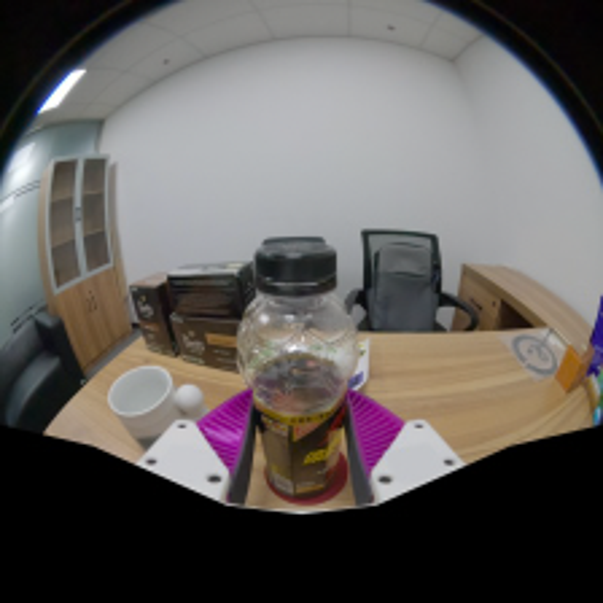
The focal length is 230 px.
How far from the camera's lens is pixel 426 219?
1.298 metres

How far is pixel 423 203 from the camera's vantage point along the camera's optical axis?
1.265 metres

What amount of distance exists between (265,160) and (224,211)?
0.453m

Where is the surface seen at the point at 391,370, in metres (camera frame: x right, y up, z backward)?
(0.148, -0.117, -0.362)

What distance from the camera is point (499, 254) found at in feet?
4.089

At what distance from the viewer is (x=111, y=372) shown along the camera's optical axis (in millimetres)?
335

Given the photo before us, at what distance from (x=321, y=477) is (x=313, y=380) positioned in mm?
124

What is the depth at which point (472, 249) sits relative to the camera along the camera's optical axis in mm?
1291

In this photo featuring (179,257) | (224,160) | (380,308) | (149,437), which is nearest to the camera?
(149,437)

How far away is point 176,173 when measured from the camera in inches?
56.60

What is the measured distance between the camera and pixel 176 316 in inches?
14.24

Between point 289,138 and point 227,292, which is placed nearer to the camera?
point 227,292

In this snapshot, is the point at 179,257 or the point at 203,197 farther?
the point at 179,257

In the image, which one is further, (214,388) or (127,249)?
(127,249)

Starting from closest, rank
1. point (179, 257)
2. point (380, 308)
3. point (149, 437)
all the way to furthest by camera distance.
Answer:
point (149, 437)
point (380, 308)
point (179, 257)

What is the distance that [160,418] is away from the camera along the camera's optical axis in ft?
0.593

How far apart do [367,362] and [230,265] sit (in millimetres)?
267

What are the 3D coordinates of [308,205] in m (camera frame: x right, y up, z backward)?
(0.033, 0.596, -1.407)

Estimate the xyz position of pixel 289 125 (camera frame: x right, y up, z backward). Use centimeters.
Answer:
(-8.9, 113.8, -121.2)

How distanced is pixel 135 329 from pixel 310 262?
2.645 metres

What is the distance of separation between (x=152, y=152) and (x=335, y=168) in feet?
5.160

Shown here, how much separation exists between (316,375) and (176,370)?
37.2 centimetres

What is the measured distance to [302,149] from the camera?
4.168 feet
